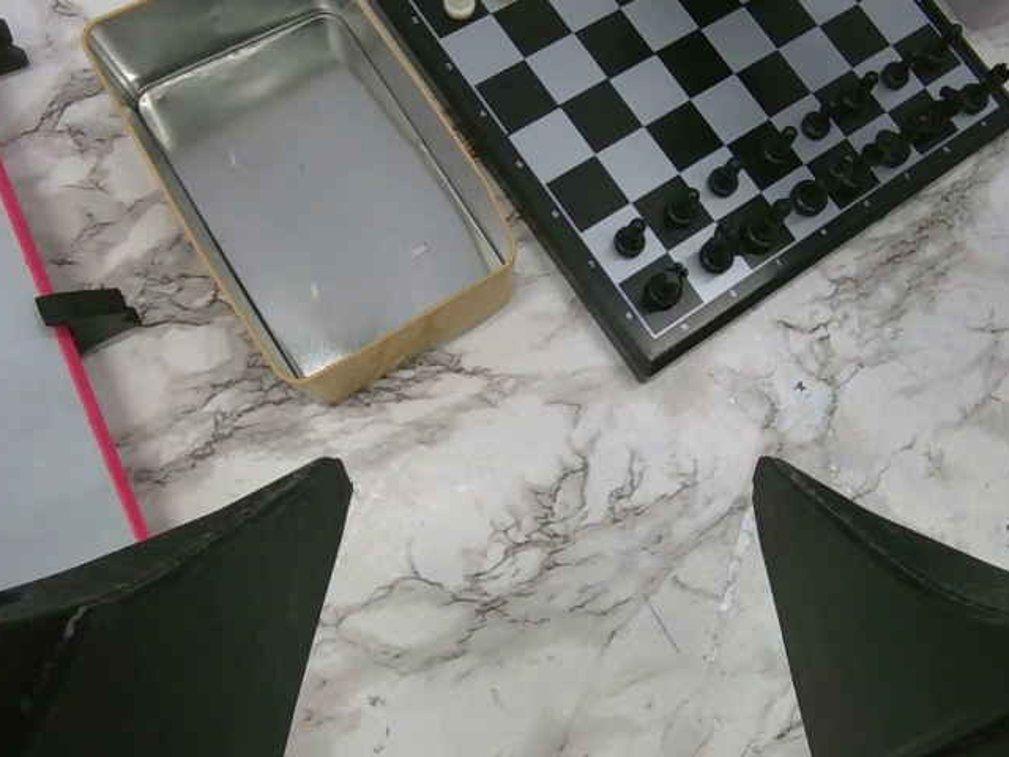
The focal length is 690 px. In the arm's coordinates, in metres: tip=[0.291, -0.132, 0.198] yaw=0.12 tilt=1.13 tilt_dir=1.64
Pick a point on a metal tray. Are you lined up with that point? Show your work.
Metal tray: at (317, 172)
Where the gripper would land if lowered straight down: (518, 524)
Offset right in the picture ~ -0.106 m
Offset up in the picture ~ 0.174 m
Picture right, in the arm's axes = (cos(yaw), sin(yaw)) = (cos(0.12), sin(0.12)) = (0.993, 0.120)
Picture up, in the arm's axes = (-sin(yaw), cos(yaw)) = (-0.120, 0.993)
Move = offset right * picture right + offset up * picture up = -0.106 * (0.993, 0.120) + 0.174 * (-0.120, 0.993) = (-0.126, 0.160) m
Target = tip + move = (0.291, -0.132) + (-0.126, 0.160) = (0.165, 0.028) m
Length of the move = sqrt((-0.126)**2 + 0.160**2) = 0.204 m
Lined up (within 0.02 m)? 0.204 >= 0.02, so no
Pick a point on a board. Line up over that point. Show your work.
Board: at (606, 93)
Where the gripper would land if lowered straight down: (518, 524)
Offset right in the picture ~ 0.041 m
Offset up in the picture ~ 0.222 m
Picture right, in the arm's axes = (cos(yaw), sin(yaw)) = (cos(0.12), sin(0.12)) = (0.993, 0.120)
Picture up, in the arm's axes = (-sin(yaw), cos(yaw)) = (-0.120, 0.993)
Move = offset right * picture right + offset up * picture up = 0.041 * (0.993, 0.120) + 0.222 * (-0.120, 0.993) = (0.014, 0.225) m
Target = tip + move = (0.291, -0.132) + (0.014, 0.225) = (0.305, 0.093) m
Length of the move = sqrt(0.014**2 + 0.225**2) = 0.225 m
Already lined up (within 0.02 m)? 0.225 >= 0.02, so no
